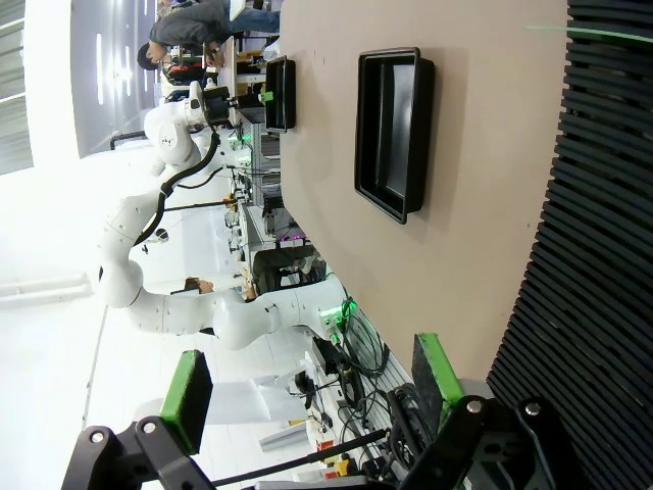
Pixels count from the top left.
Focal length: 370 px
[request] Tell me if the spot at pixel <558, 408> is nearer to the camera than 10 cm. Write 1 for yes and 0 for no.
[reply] 0
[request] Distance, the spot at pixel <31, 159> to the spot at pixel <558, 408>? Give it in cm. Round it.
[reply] As the crow flies, the spot at pixel <31, 159> to the spot at pixel <558, 408> is 475 cm.
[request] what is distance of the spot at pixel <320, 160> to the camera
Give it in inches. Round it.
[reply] The spot at pixel <320, 160> is at a depth of 28 in.
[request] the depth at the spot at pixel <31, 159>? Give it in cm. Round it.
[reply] From the viewpoint of this photo, the spot at pixel <31, 159> is 314 cm away.
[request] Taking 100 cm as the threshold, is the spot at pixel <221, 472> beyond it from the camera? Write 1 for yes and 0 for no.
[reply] 1
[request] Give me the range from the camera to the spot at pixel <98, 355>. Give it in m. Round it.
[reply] The depth of the spot at pixel <98, 355> is 3.21 m.
